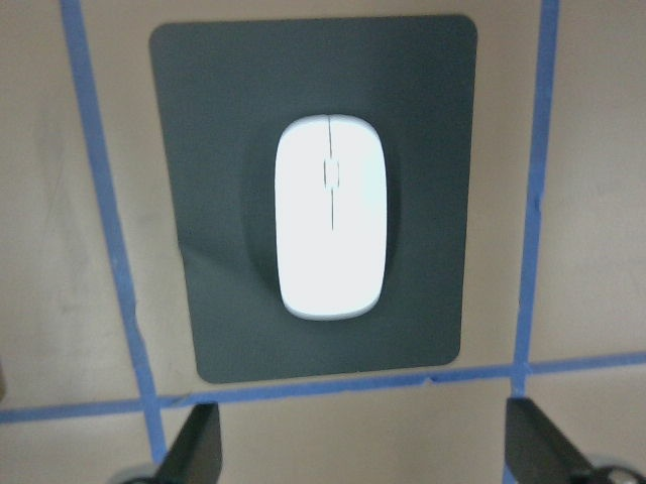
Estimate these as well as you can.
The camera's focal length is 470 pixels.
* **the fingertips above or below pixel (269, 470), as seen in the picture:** above
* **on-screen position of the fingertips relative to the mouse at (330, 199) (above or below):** below
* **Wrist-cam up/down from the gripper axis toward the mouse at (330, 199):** up
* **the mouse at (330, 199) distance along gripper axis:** 88 millimeters
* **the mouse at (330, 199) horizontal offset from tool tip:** left: 9 millimeters
